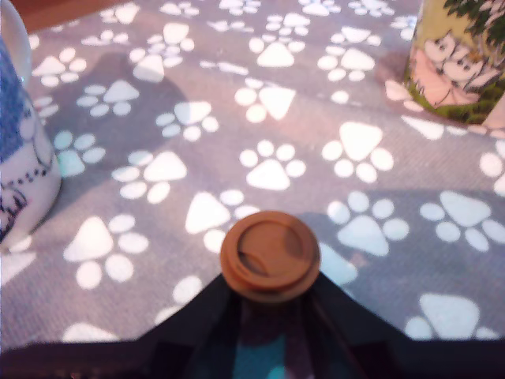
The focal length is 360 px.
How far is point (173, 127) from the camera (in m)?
0.183
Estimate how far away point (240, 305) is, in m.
0.123
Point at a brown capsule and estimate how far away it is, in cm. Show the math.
Position in the image: (269, 254)
Opposite edges: (219, 257), (319, 257)
Size in the image = 319 - 219 = 100 px
Actual size ≈ 2.9 cm
Depth = focal length * actual size / size in the image = 360 * 2.9 / 100 = 10.4 cm
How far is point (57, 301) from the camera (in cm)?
12.6
